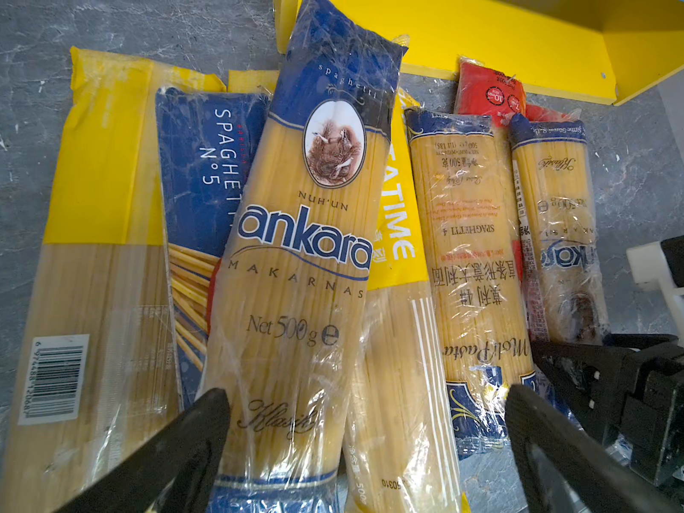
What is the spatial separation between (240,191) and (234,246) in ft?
0.128

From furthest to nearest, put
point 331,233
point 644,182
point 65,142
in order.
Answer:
point 644,182 > point 65,142 > point 331,233

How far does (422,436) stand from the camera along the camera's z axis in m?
0.170

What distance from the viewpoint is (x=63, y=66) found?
212mm

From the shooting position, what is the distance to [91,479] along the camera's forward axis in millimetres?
159

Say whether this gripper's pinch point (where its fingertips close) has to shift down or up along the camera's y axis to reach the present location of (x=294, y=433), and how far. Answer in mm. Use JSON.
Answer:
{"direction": "down", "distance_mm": 28}

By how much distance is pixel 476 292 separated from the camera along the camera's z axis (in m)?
0.220

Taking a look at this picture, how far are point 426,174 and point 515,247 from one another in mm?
110

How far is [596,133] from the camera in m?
0.372

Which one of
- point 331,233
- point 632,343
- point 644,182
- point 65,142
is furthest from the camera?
point 644,182

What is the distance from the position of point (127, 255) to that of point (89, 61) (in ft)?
0.415

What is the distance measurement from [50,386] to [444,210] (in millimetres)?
259

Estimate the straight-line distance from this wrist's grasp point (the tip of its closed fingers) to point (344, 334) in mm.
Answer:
58

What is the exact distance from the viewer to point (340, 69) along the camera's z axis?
180mm

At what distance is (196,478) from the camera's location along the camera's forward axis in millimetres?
87

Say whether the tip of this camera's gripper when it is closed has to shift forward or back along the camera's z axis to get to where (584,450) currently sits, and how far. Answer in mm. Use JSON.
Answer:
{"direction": "back", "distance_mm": 33}

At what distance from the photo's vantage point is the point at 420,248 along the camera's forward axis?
0.651ft

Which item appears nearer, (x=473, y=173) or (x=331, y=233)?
(x=331, y=233)

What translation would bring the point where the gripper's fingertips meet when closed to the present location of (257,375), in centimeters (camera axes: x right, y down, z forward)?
(-4.6, 0.3, 4.1)

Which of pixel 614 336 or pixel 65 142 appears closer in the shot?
pixel 65 142

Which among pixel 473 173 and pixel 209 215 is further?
pixel 473 173

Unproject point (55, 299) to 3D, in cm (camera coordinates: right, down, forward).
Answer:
(-15.1, 2.1, 17.0)

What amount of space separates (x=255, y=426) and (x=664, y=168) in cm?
65.5

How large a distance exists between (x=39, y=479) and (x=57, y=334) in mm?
62

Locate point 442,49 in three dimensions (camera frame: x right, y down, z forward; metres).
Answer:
(0.112, -0.215, 0.301)

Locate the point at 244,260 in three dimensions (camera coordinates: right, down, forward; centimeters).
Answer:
(-4.7, 0.1, 14.6)

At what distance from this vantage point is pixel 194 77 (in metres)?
0.214
